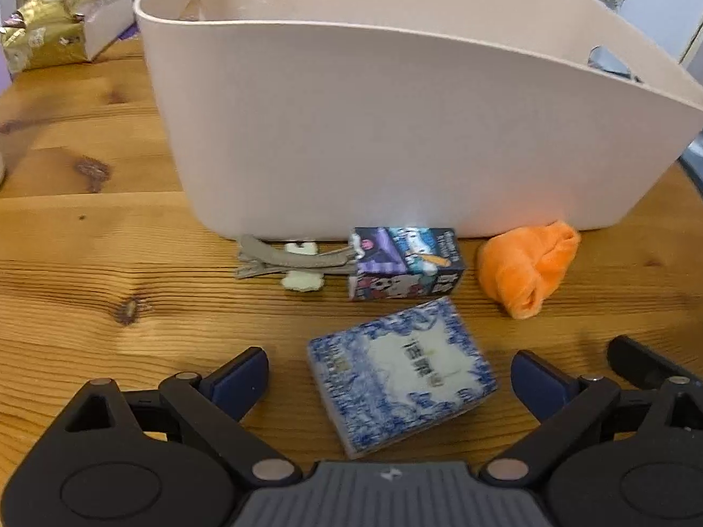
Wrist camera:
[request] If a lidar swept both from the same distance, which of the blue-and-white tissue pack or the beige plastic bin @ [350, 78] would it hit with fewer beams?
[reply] The blue-and-white tissue pack.
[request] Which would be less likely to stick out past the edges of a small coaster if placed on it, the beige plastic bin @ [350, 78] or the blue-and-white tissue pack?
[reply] The blue-and-white tissue pack.
